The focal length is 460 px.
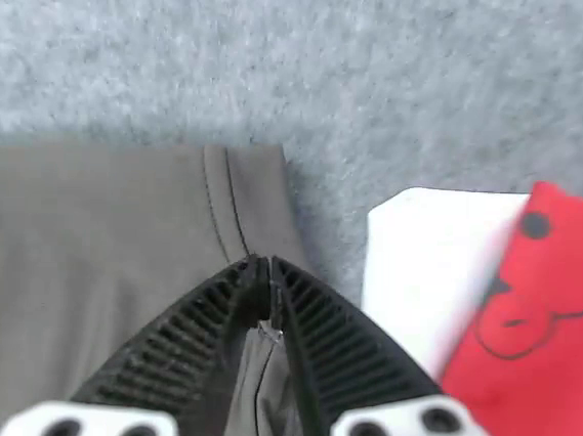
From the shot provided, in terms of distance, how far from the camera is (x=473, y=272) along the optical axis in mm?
162

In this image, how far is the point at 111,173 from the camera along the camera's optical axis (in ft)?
0.545

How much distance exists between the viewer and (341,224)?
17.2 cm

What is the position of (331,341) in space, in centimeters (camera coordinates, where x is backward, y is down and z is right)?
(-9.9, 2.6, 0.8)

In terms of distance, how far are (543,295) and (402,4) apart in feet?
0.352

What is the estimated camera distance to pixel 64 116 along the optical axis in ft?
0.533

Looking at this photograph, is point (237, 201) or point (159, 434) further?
point (237, 201)

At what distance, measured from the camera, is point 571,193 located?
17.1cm

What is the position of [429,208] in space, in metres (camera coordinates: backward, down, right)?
(-0.158, -0.003, 0.047)

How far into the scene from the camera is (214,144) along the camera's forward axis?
6.48 inches

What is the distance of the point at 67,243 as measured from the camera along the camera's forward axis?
172mm

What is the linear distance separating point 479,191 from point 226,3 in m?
0.110

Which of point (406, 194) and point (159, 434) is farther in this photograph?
point (406, 194)

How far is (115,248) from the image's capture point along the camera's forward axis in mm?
171

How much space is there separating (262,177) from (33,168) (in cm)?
8.1

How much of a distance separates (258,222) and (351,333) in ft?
0.234

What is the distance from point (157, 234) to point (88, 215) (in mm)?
26

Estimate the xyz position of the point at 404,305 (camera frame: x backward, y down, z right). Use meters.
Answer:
(-0.166, 0.031, 0.040)

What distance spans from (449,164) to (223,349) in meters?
0.109

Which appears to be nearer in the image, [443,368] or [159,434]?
[159,434]

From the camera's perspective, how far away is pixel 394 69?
159 mm
